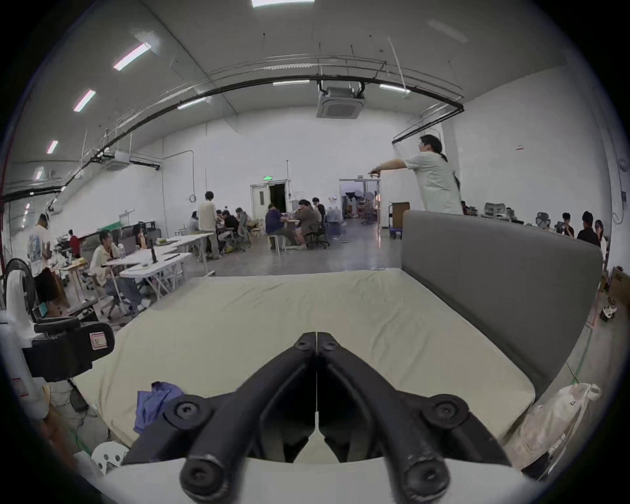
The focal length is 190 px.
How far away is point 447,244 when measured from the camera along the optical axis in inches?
35.42

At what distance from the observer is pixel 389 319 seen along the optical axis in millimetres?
858

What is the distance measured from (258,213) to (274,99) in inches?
184.34

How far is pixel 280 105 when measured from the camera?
19.449ft

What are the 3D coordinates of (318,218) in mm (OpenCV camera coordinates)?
(87, -867, 4706)

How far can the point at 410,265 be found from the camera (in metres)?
1.370

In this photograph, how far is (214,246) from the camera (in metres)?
4.013

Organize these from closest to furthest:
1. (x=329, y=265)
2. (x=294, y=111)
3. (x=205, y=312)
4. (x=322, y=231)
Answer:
(x=205, y=312), (x=329, y=265), (x=322, y=231), (x=294, y=111)

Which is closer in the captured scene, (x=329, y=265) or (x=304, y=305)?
(x=304, y=305)

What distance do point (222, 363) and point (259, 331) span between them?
0.247m

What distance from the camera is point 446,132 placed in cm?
533.6

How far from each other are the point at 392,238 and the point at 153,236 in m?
6.221

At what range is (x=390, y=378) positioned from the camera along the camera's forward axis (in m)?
0.510

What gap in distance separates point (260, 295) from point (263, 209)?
653.4 centimetres

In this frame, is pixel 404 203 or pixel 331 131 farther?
pixel 331 131

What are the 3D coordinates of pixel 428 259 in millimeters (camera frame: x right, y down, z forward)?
(769, 48, 1118)

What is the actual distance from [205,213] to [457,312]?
4.414 metres

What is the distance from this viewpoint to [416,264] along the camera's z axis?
1284mm

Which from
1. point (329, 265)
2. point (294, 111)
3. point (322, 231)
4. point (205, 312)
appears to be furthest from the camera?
point (294, 111)

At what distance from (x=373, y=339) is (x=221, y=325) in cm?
75.8

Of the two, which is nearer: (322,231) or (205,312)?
(205,312)

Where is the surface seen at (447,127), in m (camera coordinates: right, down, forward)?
(5.490, -5.153, 5.272)

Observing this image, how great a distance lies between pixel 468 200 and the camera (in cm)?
554.0
